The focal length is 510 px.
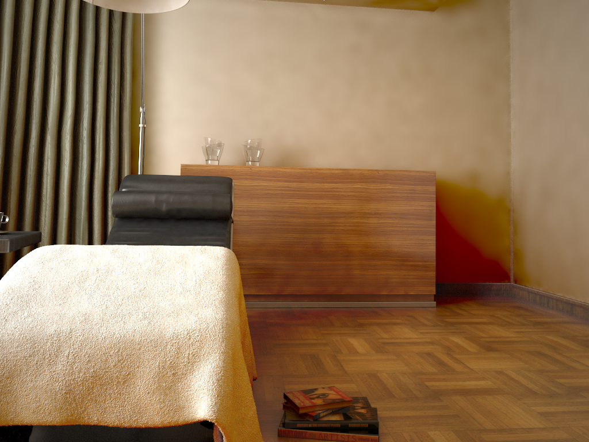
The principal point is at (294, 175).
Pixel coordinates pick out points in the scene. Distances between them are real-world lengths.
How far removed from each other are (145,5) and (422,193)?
212 cm

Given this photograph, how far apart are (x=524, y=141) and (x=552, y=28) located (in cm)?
81

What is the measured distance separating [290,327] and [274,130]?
60.2 inches

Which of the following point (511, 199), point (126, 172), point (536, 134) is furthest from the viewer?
point (511, 199)

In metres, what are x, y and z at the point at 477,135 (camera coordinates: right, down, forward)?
(1.41, -0.31, 3.91)

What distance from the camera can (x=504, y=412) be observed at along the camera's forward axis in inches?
63.7

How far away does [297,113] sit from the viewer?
3.75 m

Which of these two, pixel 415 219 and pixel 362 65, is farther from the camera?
pixel 362 65

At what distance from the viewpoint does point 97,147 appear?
3.21 m

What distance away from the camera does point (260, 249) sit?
10.6ft

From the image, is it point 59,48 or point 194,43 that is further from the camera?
point 194,43

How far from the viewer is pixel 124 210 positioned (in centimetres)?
241

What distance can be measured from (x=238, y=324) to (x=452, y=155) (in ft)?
9.86

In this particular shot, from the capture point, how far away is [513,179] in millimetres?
3887

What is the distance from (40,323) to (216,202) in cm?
136

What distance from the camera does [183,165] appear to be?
10.5 feet

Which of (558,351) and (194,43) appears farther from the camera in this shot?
(194,43)

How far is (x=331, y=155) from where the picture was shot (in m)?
3.76

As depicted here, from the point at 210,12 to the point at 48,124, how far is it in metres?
1.42

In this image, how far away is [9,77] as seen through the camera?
2.81 meters

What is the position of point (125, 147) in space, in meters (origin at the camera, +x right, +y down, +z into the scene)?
(-1.12, -0.19, 3.36)

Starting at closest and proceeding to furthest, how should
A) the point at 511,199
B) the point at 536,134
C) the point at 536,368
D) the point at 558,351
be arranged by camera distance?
the point at 536,368, the point at 558,351, the point at 536,134, the point at 511,199

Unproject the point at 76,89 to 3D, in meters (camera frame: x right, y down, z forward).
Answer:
(-1.37, -0.54, 3.18)
